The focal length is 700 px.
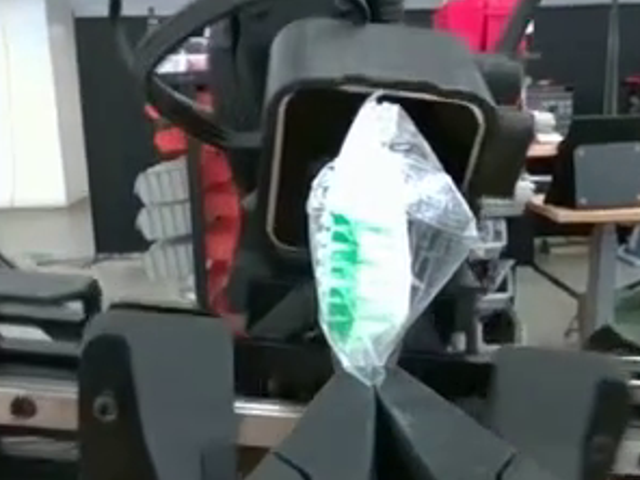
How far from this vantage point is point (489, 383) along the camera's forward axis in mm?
155

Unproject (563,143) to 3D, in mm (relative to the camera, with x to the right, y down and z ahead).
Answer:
(711, -280, 2076)

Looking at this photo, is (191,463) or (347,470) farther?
(191,463)

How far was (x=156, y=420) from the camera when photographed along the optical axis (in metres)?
0.129

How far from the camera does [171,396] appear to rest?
0.132 m

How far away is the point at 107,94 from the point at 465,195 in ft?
13.015

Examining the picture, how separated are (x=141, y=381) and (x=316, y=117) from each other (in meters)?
0.067

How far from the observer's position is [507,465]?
0.070m

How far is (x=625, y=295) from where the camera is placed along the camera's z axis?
2.781 meters

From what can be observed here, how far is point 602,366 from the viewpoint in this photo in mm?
141

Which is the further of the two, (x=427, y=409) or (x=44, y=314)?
(x=44, y=314)

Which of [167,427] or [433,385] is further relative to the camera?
[433,385]

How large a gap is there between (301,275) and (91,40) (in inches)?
160.91

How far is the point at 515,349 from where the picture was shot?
5.65 inches

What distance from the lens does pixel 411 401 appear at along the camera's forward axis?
0.090 metres

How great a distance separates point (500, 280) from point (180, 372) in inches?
85.25

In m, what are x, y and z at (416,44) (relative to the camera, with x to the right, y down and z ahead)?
(0.022, -0.046, 0.166)
